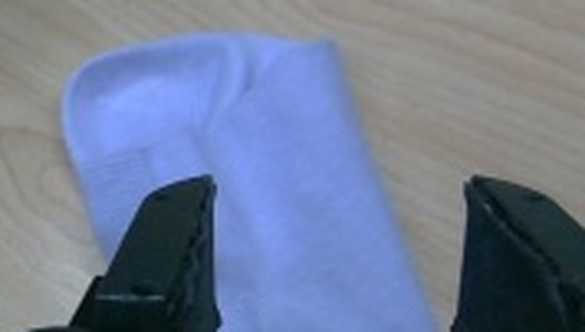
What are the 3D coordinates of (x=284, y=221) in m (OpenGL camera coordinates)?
(-0.002, -0.014, -0.177)

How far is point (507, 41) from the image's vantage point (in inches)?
8.52

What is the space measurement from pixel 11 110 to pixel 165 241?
0.137 m

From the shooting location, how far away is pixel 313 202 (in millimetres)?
180

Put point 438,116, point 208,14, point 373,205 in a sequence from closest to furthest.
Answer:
point 373,205 < point 438,116 < point 208,14

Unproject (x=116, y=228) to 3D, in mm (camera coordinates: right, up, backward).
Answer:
(-43, -15, -175)

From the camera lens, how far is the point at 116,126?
19.2 centimetres

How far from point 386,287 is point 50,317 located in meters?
0.079

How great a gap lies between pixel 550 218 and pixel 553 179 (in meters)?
0.106

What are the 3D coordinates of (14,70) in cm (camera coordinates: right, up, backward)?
(-8.2, 2.8, -21.1)

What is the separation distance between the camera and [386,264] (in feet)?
0.559

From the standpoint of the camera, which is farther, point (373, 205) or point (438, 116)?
point (438, 116)

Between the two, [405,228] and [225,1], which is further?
[225,1]

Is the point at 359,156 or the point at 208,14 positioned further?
the point at 208,14

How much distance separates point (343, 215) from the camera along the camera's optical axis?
0.584 feet

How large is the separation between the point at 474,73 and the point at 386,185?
48 mm

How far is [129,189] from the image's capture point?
182 millimetres

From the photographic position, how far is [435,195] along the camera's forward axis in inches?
7.27

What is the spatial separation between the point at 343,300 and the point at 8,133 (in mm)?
104

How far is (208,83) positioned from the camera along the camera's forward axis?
200 mm

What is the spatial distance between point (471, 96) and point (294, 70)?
2.03 inches

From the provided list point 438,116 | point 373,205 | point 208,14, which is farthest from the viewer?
point 208,14

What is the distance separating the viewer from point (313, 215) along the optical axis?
0.585ft
